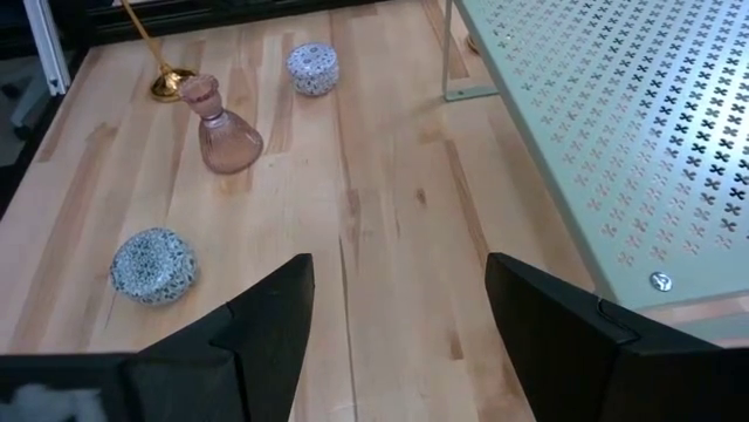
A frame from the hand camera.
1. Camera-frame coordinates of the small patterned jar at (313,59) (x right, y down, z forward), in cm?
(-7.1, -17.9, 44.8)
